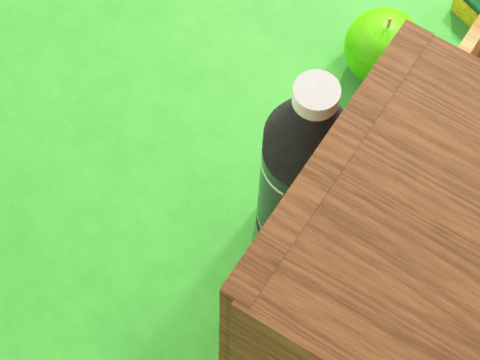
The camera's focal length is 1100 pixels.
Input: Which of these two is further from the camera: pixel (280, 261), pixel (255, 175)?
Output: pixel (255, 175)
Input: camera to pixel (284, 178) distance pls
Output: about 0.730 metres
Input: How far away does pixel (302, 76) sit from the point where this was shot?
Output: about 0.684 metres
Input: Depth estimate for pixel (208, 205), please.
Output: about 0.856 metres
